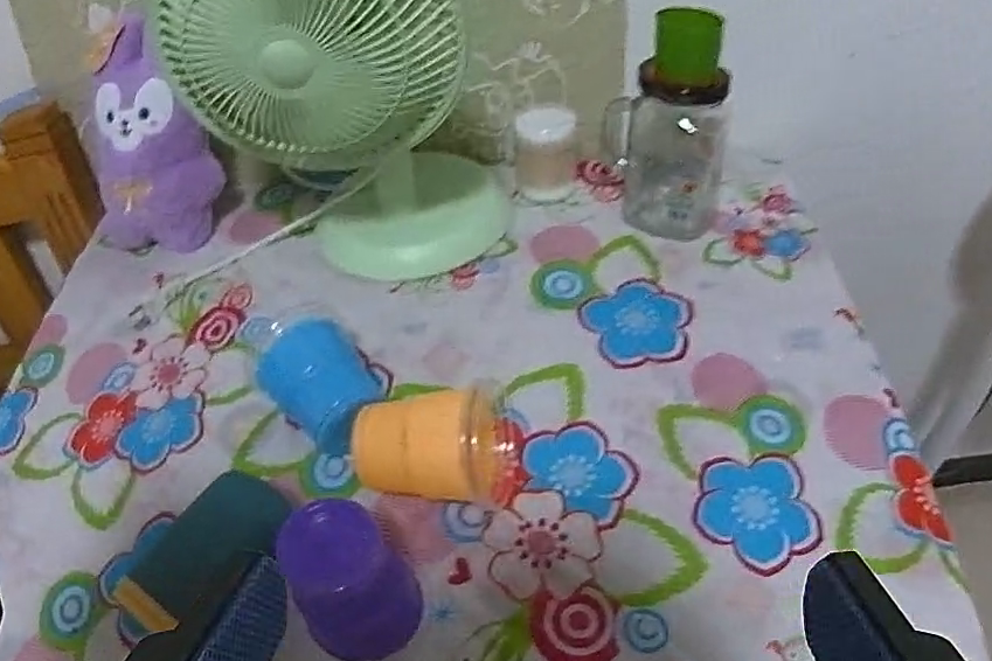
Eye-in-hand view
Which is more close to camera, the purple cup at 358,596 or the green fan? In the comparison between the purple cup at 358,596 and the green fan, the closer to the camera is the purple cup.
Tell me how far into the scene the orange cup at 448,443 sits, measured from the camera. The estimated depth of the orange cup at 448,443 from the camera is 15.4 inches.
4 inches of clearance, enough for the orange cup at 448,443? yes
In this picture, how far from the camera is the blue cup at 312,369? The blue cup at 312,369 lies at roughly 17.2 inches from the camera.
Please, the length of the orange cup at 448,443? Judging from the image, the orange cup at 448,443 is about 4.1 inches long.
